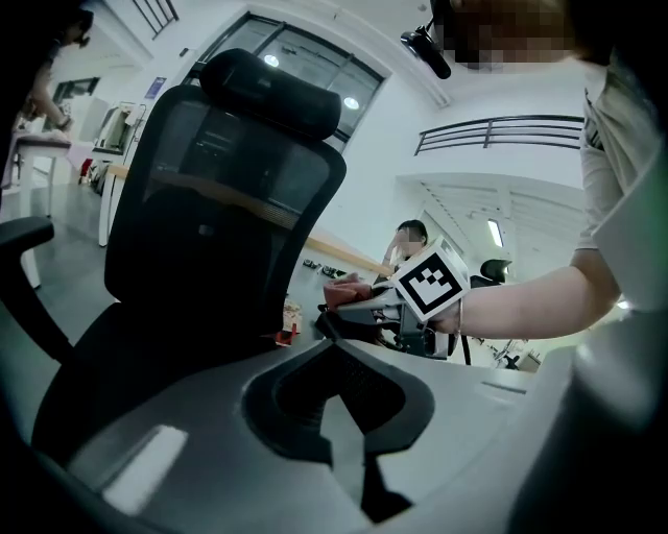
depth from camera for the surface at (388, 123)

The distance from the camera to the surface at (388, 123) comes out to 7.9 feet.

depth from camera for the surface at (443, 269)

The distance from the camera to the surface at (443, 269) comes out to 0.5 feet.

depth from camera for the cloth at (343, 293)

The distance from the camera to the cloth at (343, 293) comes out to 0.8 feet.

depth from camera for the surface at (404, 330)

The distance from the camera to the surface at (404, 330) comes out to 0.6 feet.

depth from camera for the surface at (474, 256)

The distance from the camera to the surface at (474, 256) comes out to 15.6 feet.

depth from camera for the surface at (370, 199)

The distance from the camera to the surface at (370, 199) comes out to 9.6 feet.

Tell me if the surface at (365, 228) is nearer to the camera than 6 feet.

No.

